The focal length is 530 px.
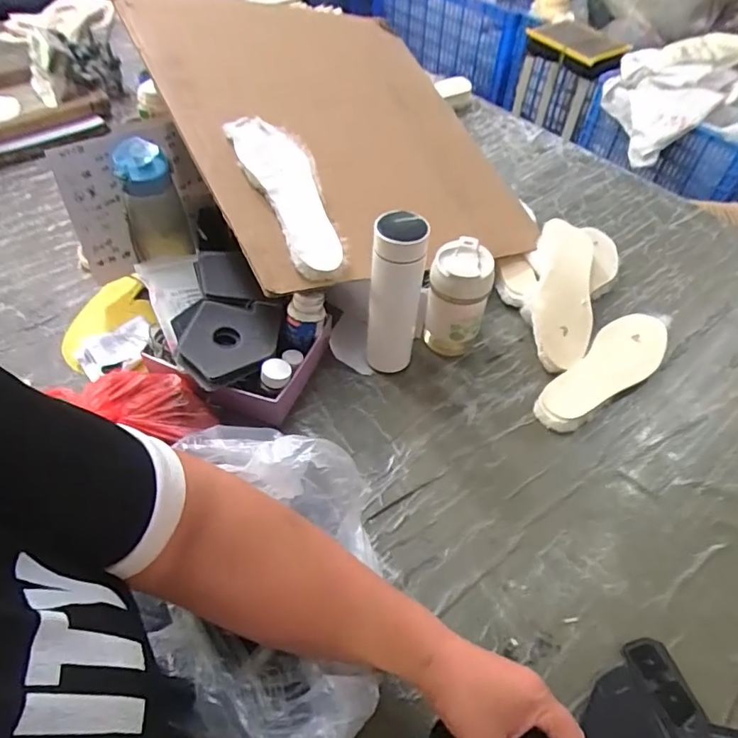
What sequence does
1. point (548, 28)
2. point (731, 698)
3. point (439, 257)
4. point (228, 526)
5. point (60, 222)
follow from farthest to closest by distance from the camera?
1. point (548, 28)
2. point (60, 222)
3. point (439, 257)
4. point (731, 698)
5. point (228, 526)

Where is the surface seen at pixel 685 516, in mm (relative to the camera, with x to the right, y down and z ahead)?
(374, 174, 623)

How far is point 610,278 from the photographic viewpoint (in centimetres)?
84.4

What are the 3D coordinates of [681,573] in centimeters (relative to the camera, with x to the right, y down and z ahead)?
(34.3, 22.4, 57.8)

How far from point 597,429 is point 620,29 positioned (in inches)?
84.20

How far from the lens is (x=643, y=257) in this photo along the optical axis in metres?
0.91

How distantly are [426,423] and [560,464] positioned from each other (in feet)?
0.58

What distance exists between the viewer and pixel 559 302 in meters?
0.77

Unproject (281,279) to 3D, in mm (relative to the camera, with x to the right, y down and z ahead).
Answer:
(-105, -106, 629)

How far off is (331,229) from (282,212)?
6.6cm

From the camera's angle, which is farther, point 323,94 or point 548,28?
point 548,28

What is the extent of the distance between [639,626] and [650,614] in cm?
1.9

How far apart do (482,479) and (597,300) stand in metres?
0.38

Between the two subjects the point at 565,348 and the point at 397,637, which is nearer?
the point at 397,637

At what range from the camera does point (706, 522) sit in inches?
24.33

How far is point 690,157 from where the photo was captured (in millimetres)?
1571

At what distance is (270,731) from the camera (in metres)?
0.35

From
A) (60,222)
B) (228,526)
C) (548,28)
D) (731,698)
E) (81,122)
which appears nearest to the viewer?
(228,526)

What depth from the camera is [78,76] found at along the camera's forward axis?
1.03 m

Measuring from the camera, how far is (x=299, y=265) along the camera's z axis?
2.080 feet

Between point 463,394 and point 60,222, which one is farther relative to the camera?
point 60,222

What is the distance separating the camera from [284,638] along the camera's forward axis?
37.2cm

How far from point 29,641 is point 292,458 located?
0.18 metres
